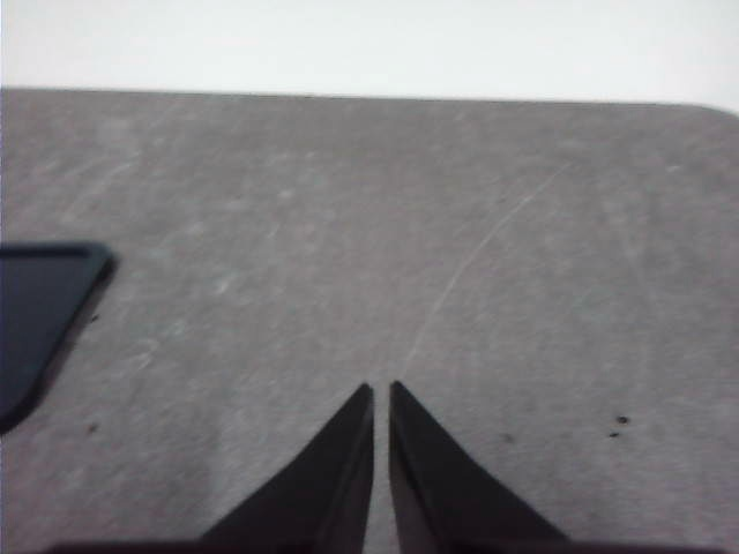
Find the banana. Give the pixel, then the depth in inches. This photo doesn't show any banana.
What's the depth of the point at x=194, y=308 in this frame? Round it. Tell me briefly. Somewhere near 13 inches.
